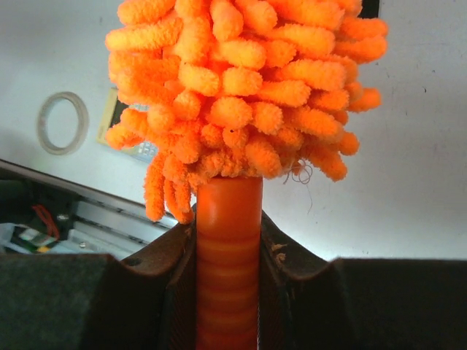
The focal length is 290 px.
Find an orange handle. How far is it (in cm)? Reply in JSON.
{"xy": [229, 208], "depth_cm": 10.3}
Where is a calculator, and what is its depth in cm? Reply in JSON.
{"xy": [143, 152], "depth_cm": 35.9}
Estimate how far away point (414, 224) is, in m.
0.271
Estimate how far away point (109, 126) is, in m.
0.381
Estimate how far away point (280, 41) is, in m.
0.088
